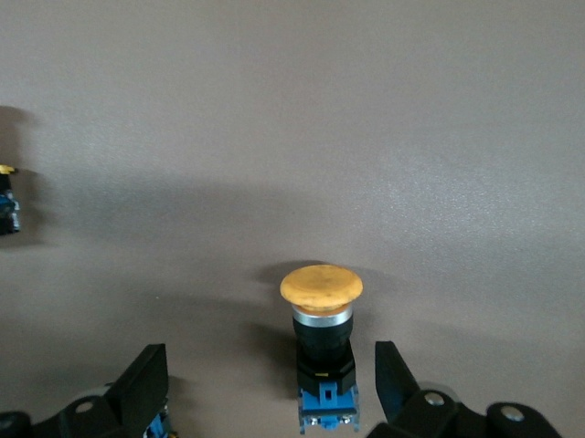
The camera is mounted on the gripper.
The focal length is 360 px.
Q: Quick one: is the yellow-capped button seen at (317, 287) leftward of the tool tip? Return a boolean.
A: false
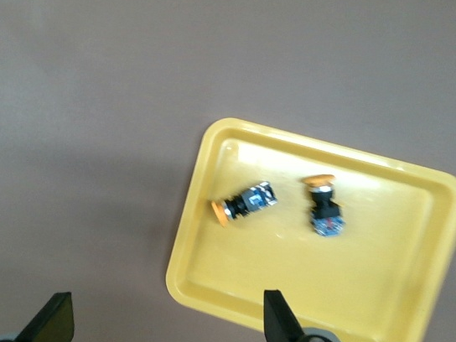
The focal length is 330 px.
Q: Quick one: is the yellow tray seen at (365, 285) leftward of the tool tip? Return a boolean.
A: false
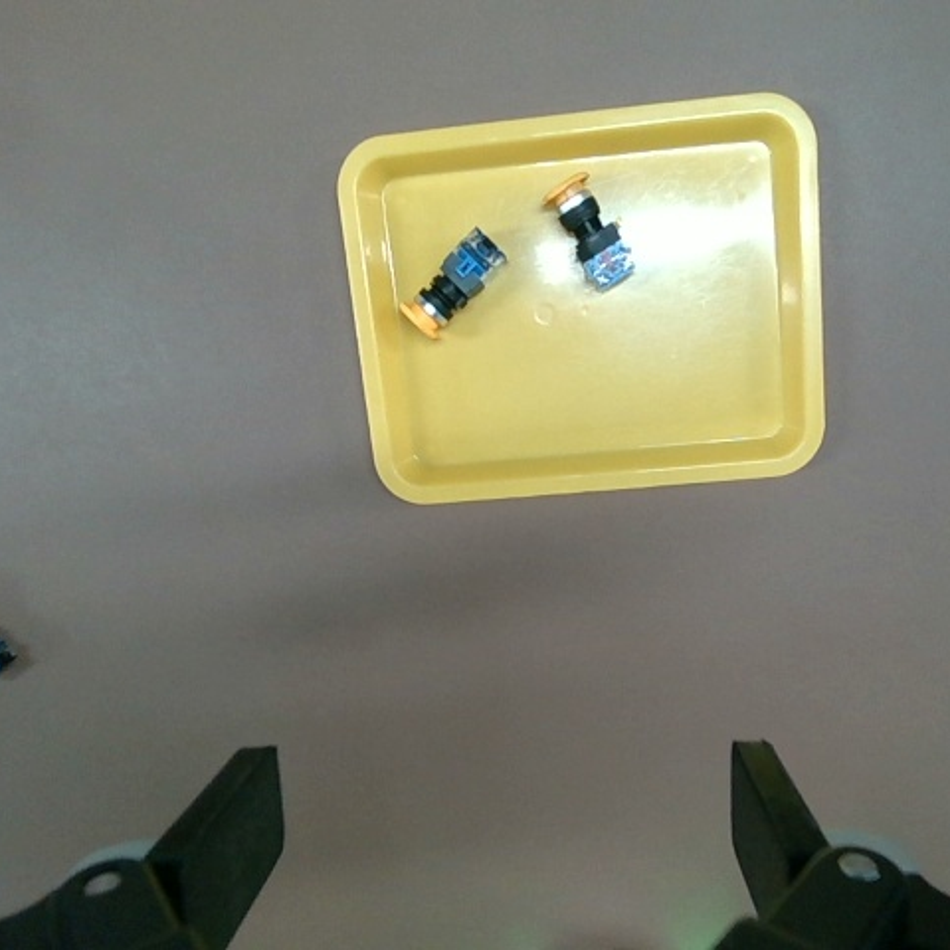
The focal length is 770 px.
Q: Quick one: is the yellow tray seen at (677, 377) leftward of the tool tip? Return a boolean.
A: false
